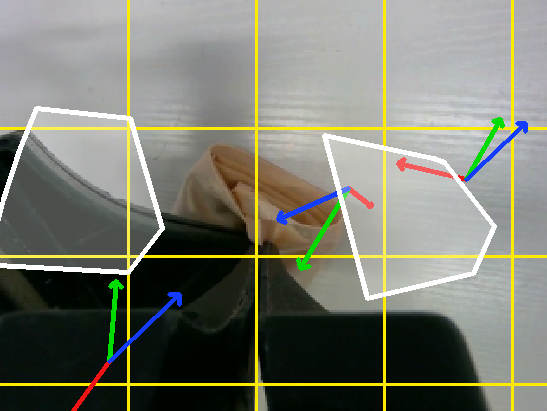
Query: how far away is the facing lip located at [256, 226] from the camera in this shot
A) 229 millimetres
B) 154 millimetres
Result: B) 154 millimetres
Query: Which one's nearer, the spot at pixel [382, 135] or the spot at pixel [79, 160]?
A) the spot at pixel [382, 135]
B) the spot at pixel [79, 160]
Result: A) the spot at pixel [382, 135]
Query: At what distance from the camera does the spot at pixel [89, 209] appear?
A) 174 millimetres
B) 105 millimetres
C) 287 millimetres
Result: B) 105 millimetres
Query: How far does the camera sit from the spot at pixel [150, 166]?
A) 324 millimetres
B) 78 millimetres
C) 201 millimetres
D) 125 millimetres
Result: C) 201 millimetres
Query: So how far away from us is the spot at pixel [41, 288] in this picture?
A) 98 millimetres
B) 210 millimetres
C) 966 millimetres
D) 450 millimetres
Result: A) 98 millimetres
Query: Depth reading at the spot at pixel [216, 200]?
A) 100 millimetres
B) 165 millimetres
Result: B) 165 millimetres
